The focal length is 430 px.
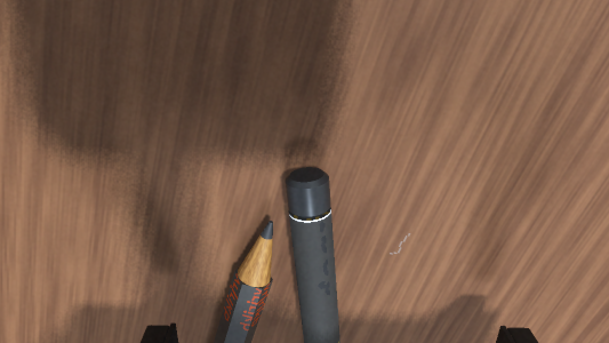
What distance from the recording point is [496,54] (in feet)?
0.277

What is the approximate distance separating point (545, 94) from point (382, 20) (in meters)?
0.037

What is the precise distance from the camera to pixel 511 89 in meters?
0.087

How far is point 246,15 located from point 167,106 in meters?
0.025

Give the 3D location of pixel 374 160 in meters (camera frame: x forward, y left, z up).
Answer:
(0.094, -0.015, 0.002)

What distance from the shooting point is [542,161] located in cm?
9.4

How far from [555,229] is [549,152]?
2.0 cm

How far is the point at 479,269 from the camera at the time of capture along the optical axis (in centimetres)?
10.6

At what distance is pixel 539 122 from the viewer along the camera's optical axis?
9.0cm

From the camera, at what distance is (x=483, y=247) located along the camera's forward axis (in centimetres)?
10.3

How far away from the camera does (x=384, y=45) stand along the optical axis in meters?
0.083

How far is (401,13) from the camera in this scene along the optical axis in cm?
8.1

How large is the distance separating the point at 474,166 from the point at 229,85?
5.6cm

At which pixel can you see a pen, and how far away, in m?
(315, 272), 0.095 m

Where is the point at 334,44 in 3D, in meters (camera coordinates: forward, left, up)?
(0.083, -0.006, 0.025)
